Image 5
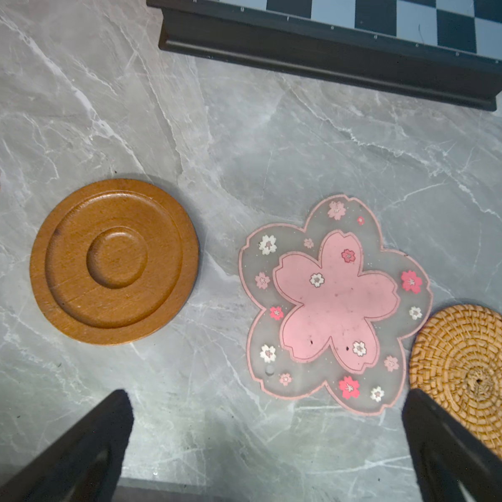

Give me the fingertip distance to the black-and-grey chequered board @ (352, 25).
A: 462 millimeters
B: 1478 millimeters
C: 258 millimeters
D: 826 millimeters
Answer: C
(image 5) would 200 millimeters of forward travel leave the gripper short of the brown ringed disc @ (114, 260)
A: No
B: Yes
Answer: A
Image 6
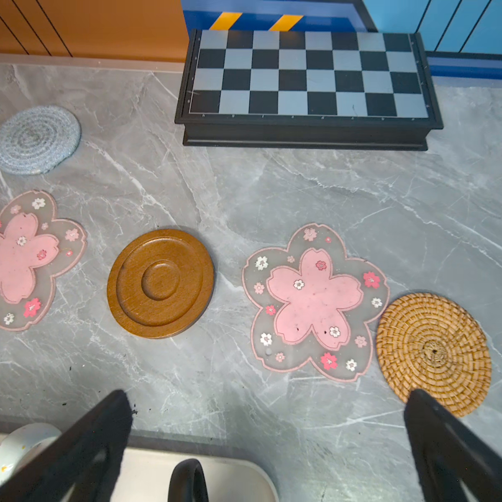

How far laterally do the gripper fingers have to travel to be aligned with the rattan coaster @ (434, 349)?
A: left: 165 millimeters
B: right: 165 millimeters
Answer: B
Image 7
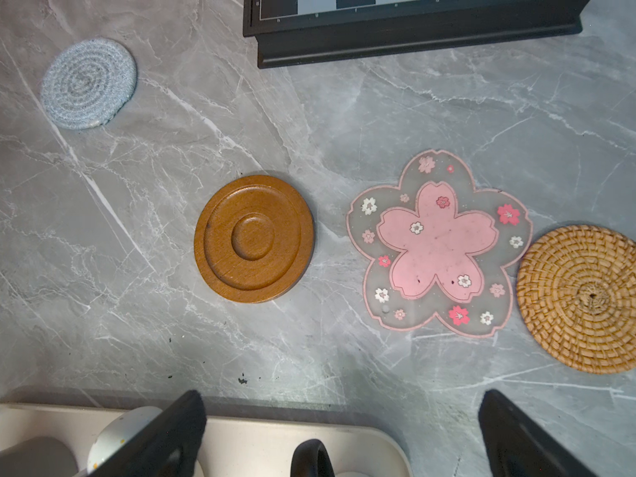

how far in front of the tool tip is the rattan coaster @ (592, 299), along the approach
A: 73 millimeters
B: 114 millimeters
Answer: B
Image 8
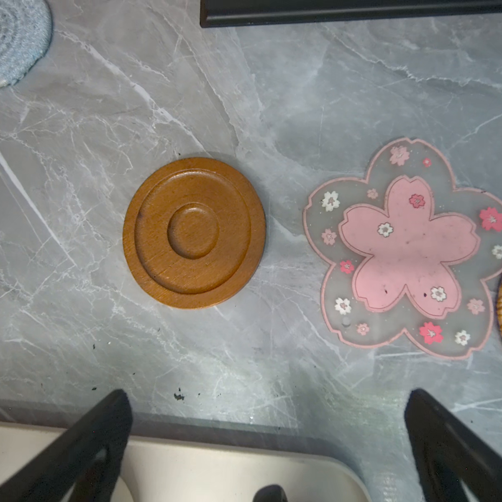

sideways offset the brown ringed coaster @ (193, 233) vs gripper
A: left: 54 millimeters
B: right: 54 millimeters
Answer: A
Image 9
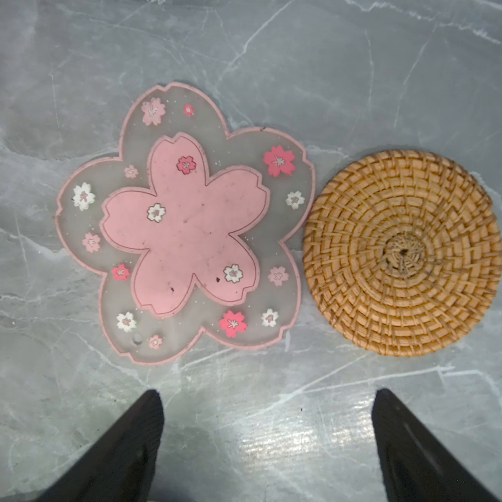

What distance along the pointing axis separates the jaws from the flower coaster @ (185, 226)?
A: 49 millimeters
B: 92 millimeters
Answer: B
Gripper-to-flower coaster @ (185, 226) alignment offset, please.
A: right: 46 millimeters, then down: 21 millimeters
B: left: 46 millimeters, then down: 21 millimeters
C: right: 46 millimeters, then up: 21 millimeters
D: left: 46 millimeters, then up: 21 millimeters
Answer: D
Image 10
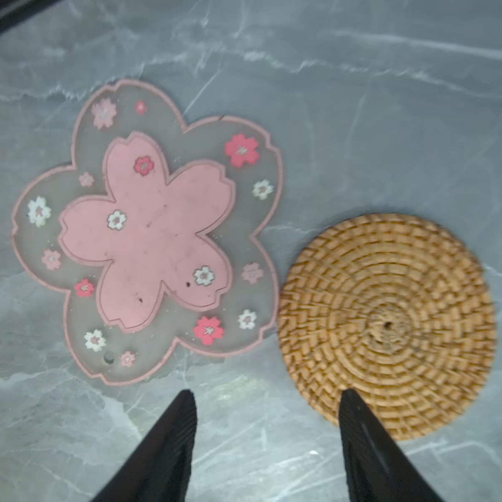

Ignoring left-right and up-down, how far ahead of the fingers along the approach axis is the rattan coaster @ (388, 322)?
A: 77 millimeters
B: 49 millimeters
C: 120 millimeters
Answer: B
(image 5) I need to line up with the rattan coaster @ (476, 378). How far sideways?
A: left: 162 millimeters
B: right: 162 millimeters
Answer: B
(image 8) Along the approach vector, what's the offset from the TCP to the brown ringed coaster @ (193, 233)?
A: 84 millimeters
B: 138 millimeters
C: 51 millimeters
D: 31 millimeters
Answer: B
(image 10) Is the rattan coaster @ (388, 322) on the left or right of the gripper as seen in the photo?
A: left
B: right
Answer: B
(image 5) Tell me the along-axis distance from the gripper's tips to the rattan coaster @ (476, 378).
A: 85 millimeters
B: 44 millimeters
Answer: A
